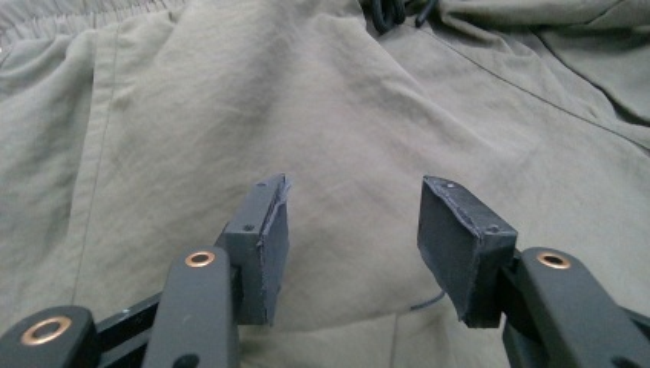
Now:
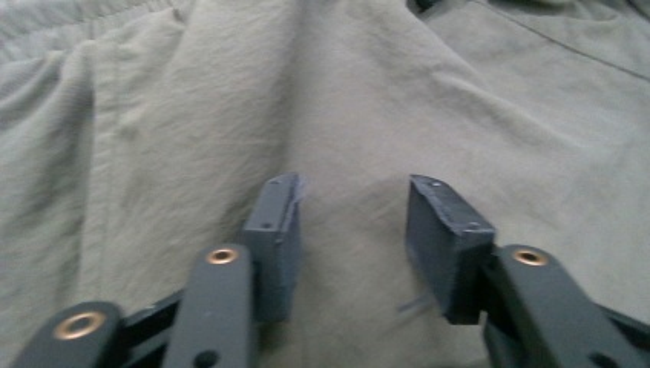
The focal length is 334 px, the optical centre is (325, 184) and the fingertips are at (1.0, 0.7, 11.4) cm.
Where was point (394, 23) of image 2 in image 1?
[353, 40]
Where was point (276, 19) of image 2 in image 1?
[252, 16]
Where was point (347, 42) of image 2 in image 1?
[314, 52]
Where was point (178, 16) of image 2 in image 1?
[172, 16]
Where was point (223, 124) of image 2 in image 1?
[206, 108]
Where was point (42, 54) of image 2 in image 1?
[49, 36]
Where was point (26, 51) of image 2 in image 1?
[36, 32]
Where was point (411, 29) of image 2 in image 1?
[367, 46]
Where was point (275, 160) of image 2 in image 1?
[250, 143]
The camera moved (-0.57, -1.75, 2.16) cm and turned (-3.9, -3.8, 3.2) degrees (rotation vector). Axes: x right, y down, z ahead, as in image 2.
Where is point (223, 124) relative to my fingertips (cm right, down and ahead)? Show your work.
Match in image 1: (206, 108)
Lens distortion: small
With the camera's turn undone = (206, 108) rotated by (3.9, 3.8, -3.2) degrees = (224, 92)
Disparity in y = 92 - 124 = -32 px
Pixels from centre = 92 - 184 = -92 px
Depth = (focal length * move down - pixels from centre * move ahead) / disparity = (334 * (-1.75) - (-92) * 2.16) / (-32) = (-584.5 - (-198.72)) / (-32) = -385.78 / (-32) = 12.1 cm
Right of the camera = (x - centre x) * depth / focal length = (223 - 325) * 12.1 / 334 = -3.7 cm
Down from the camera = (y - centre y) * depth / focal length = (124 - 184) * 12.1 / 334 = -2.2 cm
From the fingertips = (right, down, depth) - fingertips = (-3.7, -2.2, 12.1) - (1.0, 0.7, 11.4) = (-4.7, -2.9, 0.7) cm
Would closing now pinch that exact spot? no
